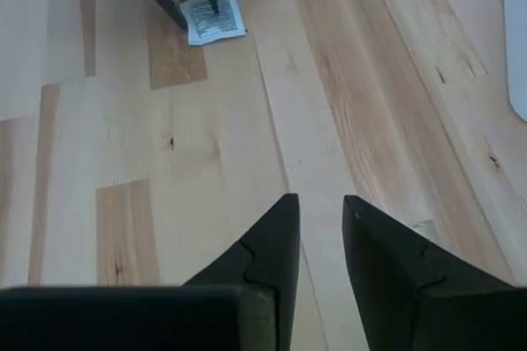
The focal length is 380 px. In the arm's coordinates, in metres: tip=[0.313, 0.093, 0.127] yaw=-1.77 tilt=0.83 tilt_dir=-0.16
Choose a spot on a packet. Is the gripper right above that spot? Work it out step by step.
Packet: pixel (221, 24)
Where the gripper would land: (316, 275)
Error right in the image: about -0.075 m
Error up in the image: about 0.205 m
Image right, in the arm's axes = (cos(yaw), sin(yaw)) = (cos(-1.77), sin(-1.77)) = (-0.198, -0.980)
Image up, in the arm's axes = (-sin(yaw), cos(yaw)) = (0.980, -0.198)
Move = error right * image right + error up * image up = -0.075 * (-0.198, -0.980) + 0.205 * (0.980, -0.198) = (0.216, 0.033) m
Goal = tip + move = (0.313, 0.093) + (0.216, 0.033) = (0.529, 0.126) m
Length of the move = sqrt(0.216^2 + 0.033^2) = 0.219 m
Lined up (within 0.02 m)? 0.219 >= 0.02, so no
